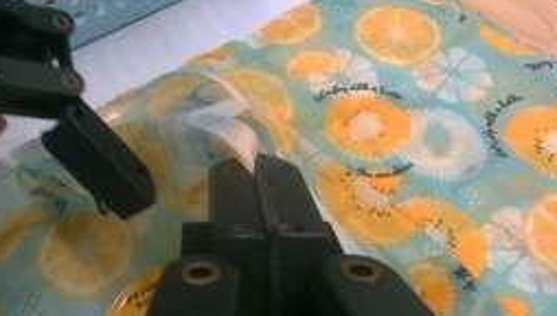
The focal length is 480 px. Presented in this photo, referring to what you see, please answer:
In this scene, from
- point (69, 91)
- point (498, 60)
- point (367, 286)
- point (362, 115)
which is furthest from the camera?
point (498, 60)

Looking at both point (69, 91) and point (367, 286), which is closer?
point (367, 286)

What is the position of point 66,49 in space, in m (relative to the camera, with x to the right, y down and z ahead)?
(-0.073, -0.038, 0.156)

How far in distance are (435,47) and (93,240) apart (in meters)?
0.227

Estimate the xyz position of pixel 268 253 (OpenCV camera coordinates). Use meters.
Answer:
(-0.002, 0.016, 0.081)

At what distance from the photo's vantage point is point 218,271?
7.1 cm

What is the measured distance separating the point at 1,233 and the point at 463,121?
242 mm

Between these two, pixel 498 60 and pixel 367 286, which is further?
pixel 498 60

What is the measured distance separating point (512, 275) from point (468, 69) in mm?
125

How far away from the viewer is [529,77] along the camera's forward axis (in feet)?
0.945

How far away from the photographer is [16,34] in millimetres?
149

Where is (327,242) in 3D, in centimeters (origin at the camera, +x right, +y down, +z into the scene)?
(0.8, 1.4, 8.2)

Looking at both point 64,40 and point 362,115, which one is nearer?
point 64,40

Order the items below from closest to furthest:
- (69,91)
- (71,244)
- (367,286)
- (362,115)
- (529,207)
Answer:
(367,286), (69,91), (71,244), (529,207), (362,115)

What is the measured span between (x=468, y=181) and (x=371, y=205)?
54 millimetres

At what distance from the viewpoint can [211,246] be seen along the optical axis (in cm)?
8.4

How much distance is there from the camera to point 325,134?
0.865ft

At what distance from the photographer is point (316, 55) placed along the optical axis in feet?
0.983

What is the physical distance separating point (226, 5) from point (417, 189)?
18.5 cm

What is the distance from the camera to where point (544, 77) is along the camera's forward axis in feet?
0.941

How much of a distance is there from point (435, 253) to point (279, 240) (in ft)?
0.519

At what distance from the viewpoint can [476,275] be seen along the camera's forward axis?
220mm

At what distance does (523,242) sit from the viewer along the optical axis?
23.1cm
